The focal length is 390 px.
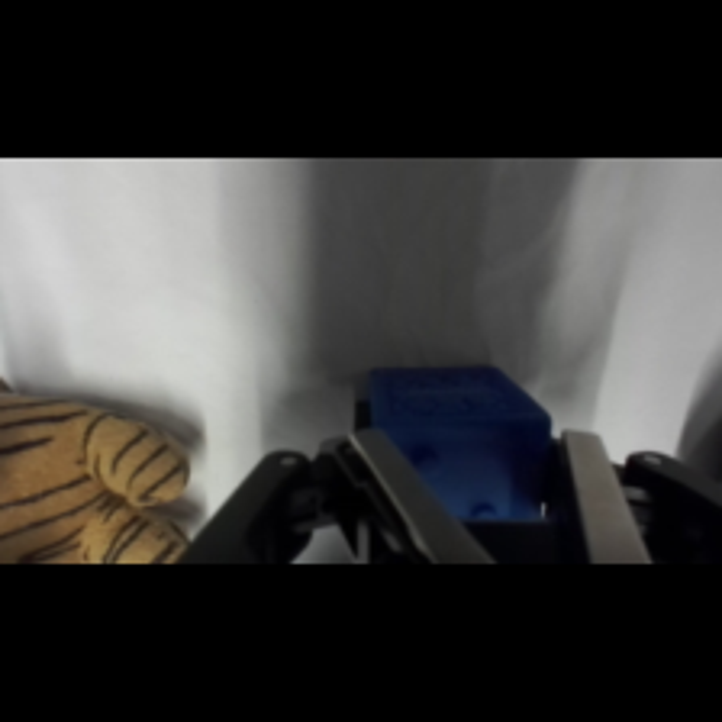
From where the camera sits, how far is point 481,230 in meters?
0.15

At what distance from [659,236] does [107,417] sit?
0.23 m

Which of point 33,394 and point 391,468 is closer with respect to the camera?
point 391,468

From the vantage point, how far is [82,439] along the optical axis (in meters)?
0.14

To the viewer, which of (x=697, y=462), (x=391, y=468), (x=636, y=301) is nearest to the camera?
(x=391, y=468)

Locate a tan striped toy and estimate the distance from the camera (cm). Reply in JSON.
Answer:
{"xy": [82, 485], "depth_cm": 14.9}

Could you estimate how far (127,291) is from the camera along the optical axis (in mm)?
154

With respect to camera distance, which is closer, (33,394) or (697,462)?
(33,394)

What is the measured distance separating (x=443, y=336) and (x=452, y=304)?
0.046 feet

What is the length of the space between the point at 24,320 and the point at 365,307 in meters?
0.14

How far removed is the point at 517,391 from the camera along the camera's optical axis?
134 millimetres

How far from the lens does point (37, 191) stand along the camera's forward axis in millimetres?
143

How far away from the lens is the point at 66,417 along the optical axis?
0.15 meters

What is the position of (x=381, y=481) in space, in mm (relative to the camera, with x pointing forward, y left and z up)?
(90, -5, -27)

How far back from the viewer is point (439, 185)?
0.15 m

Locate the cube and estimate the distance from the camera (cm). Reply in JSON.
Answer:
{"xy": [456, 433], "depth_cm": 11.8}

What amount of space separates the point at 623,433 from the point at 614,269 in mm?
76

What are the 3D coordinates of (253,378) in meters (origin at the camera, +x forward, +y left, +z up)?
(0.165, 0.046, -0.005)

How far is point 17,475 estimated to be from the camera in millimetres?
134
